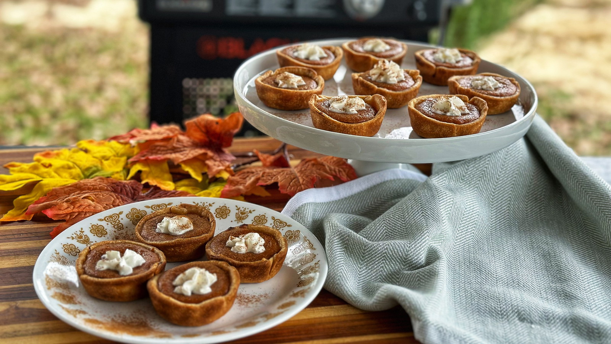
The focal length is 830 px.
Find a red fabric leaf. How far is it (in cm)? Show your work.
Pixel: (93, 199)
Opposite edges: (28, 210), (188, 193)
Size in pixels = sqrt((188 - 28)^2 + (210 - 193)^2) = 161 px
Actual size: about 16.5 cm
Distance = focal length * actual size / size in pixels = 830 * 16.5 / 161 = 85.1 cm
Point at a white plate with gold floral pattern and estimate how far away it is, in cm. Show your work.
Pixel: (143, 314)
Opposite edges: (33, 283), (324, 273)
Size in pixels = sqrt((324 - 33)^2 + (283 - 273)^2) = 291 px
Actual size: about 25.3 cm
Distance = focal length * actual size / size in pixels = 830 * 25.3 / 291 = 72.2 cm
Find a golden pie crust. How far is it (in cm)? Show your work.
Pixel: (199, 308)
Opposite edges: (155, 308), (237, 289)
Size in pixels = sqrt((237 - 155)^2 + (308 - 289)^2) = 84 px
Actual size: about 6.9 cm
Distance = focal length * actual size / size in pixels = 830 * 6.9 / 84 = 68.2 cm
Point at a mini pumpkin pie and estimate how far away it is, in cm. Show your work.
Pixel: (194, 292)
Opposite edges: (151, 301), (240, 281)
Size in pixels = sqrt((240 - 151)^2 + (301 - 281)^2) = 91 px
Actual size: about 7.5 cm
Distance = focal length * actual size / size in pixels = 830 * 7.5 / 91 = 68.4 cm
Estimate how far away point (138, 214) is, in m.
0.814
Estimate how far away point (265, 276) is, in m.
0.744
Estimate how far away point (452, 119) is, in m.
0.860
